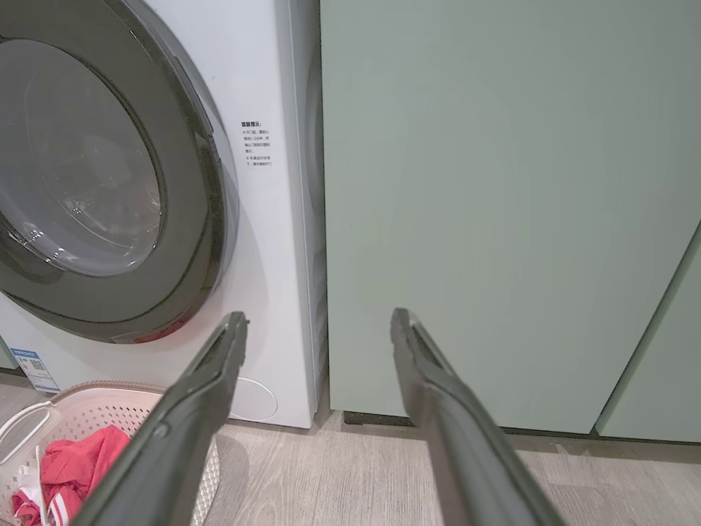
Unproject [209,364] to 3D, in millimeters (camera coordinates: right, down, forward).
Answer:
(-34, 24, 82)

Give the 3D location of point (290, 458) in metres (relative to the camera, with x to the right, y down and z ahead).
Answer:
(-0.104, 0.339, 0.608)

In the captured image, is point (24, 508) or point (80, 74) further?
point (24, 508)

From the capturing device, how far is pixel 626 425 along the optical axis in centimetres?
56.3

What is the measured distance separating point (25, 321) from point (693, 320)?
101.0 cm

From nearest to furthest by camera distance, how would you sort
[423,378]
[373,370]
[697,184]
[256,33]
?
1. [423,378]
2. [256,33]
3. [697,184]
4. [373,370]

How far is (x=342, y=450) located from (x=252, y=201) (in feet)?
1.518

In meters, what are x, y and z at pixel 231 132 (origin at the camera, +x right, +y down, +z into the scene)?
(-0.133, -0.144, 0.384)

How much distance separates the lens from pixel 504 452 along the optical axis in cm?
6.5

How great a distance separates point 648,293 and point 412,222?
0.296m

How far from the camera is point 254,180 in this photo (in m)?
0.409

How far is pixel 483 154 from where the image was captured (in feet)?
1.267

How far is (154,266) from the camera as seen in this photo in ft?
1.482

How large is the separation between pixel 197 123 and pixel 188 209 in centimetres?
9.8

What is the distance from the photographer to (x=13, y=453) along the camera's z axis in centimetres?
44.5

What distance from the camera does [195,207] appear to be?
1.287 ft

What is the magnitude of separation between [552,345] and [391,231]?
10.73 inches

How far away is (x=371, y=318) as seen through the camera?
19.66 inches

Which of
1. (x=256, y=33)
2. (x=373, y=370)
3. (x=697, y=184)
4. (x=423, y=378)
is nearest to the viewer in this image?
(x=423, y=378)

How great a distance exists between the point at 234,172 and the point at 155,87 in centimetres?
11.6

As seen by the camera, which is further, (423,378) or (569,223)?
(569,223)

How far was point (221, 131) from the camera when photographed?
15.19 inches

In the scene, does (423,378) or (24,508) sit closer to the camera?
(423,378)
